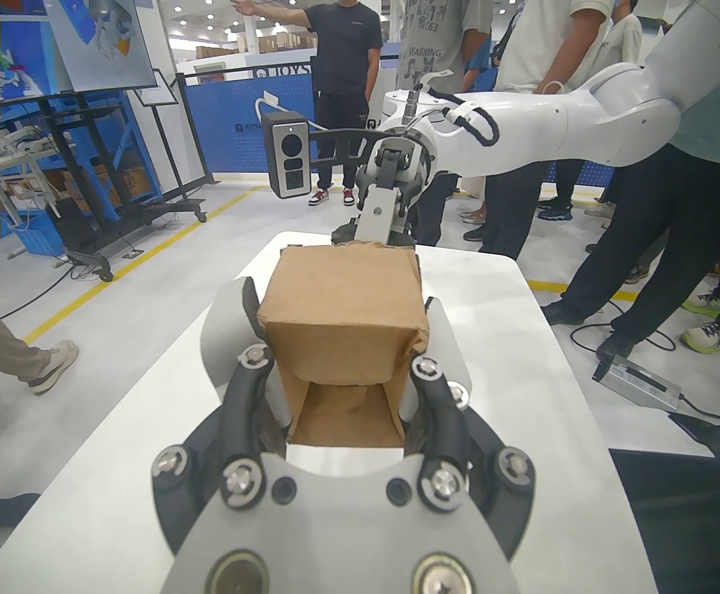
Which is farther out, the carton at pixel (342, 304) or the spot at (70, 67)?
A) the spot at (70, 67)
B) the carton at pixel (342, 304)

A

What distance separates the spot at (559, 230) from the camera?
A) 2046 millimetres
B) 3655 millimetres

A

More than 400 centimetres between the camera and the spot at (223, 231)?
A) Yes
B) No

B

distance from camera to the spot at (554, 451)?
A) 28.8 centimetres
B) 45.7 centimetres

A

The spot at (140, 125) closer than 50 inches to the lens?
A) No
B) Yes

A

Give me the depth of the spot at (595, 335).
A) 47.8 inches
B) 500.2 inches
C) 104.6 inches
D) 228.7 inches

A

